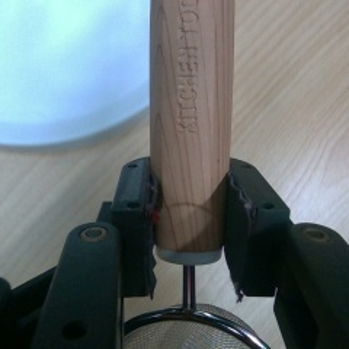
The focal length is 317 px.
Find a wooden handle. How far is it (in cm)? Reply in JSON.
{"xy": [191, 138], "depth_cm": 8.7}
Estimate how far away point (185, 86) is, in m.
0.084
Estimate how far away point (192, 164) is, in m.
0.088
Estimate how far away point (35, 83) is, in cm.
17.6
